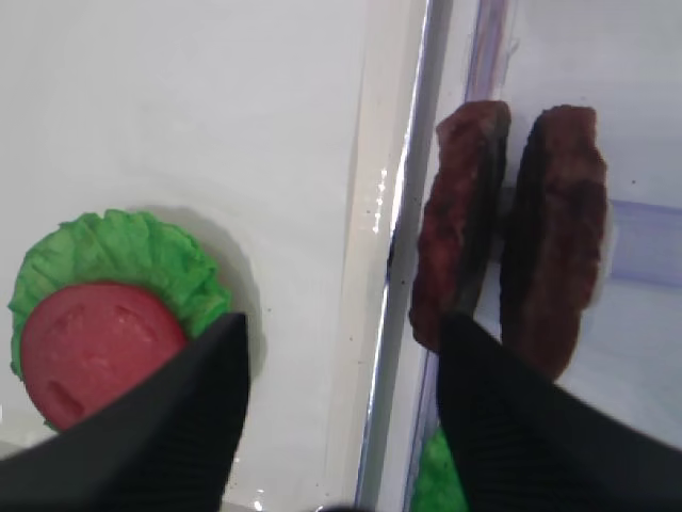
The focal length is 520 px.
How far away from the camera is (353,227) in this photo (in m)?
0.242

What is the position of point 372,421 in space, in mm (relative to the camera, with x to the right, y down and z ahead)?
(14, 88, 252)

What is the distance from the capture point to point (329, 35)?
235 millimetres

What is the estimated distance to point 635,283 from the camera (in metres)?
0.224

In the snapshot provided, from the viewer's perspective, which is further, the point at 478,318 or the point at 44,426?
the point at 44,426

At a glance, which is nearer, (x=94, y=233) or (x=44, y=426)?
(x=94, y=233)

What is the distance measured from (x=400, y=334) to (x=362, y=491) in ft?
0.264

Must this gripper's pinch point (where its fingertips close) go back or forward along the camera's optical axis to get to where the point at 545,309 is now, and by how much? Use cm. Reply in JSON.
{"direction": "forward", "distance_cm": 2.0}

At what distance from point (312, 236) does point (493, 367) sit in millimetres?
163

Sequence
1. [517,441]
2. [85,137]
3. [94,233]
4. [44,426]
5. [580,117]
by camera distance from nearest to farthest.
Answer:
[517,441] < [580,117] < [94,233] < [85,137] < [44,426]

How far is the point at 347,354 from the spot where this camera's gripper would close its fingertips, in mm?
131

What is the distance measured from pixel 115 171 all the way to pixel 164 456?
22.4cm

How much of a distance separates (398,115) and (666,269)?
131 millimetres

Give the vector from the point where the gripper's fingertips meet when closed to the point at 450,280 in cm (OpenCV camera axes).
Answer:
(3.1, -1.4, 2.5)

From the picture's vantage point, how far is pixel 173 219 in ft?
0.854

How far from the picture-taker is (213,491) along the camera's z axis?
96mm

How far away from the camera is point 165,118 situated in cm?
25.5

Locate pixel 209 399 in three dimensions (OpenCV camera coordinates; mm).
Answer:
(-24, 28, 91)

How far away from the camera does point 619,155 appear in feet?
0.719

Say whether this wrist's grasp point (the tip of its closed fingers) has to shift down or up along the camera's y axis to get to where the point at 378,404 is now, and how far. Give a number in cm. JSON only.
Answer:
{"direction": "down", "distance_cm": 5.5}

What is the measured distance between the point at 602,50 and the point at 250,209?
16.8cm

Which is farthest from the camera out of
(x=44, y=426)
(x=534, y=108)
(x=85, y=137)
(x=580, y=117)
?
(x=44, y=426)

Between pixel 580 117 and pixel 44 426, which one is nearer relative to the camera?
pixel 580 117

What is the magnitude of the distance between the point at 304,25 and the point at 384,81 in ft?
0.148

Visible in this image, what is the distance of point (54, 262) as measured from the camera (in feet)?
0.823

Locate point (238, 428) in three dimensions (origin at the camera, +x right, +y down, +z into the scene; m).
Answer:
(-0.023, 0.041, 0.113)

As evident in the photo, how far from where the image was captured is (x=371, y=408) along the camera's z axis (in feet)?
0.826
